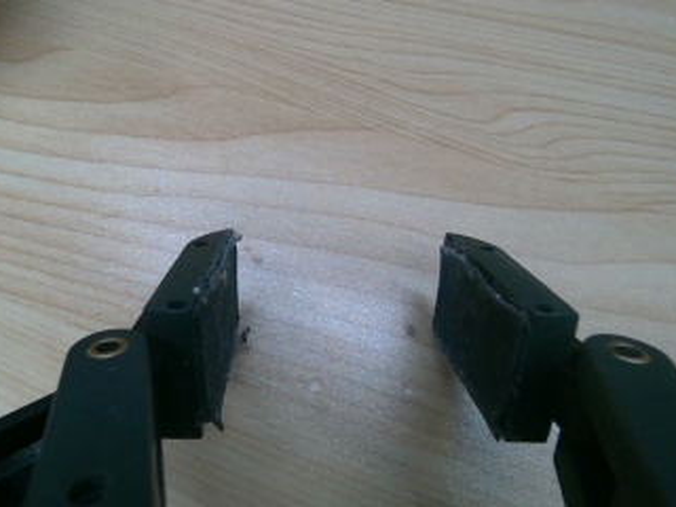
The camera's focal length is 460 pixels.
pixel (189, 53) observed depth (cm): 15.2
viewer distance to pixel (429, 484) (cm): 9.3
pixel (180, 178) camera distance (cm): 12.6
line length pixel (429, 484) to pixel (254, 451) (cm): 3.6
greater camera distance (pixel (417, 366), pixel (579, 476)): pixel (417, 366)
